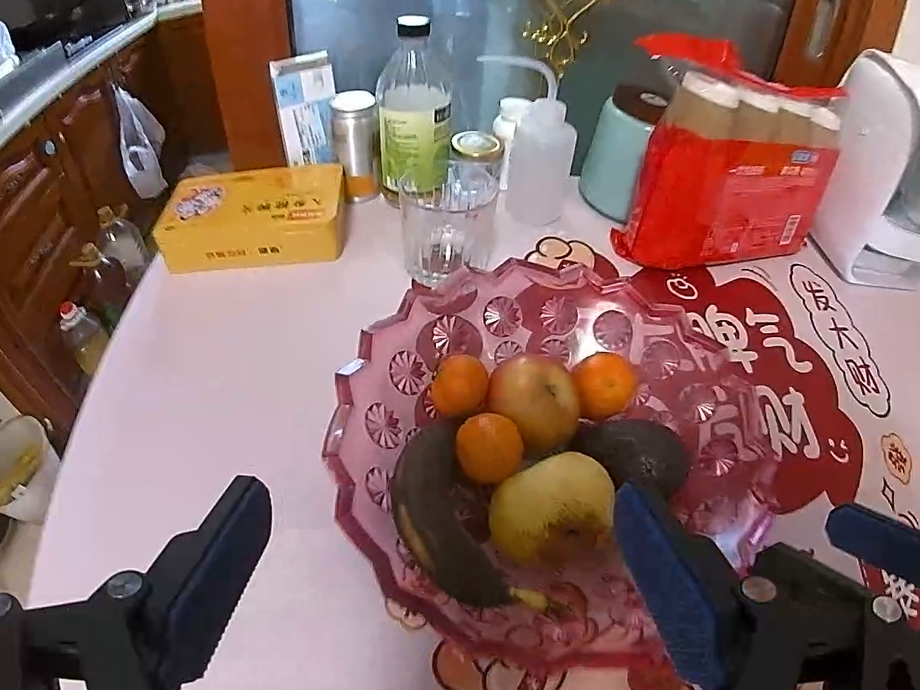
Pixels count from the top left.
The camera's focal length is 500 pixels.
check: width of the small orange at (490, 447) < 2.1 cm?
Nope.
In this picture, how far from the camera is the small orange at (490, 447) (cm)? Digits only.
27
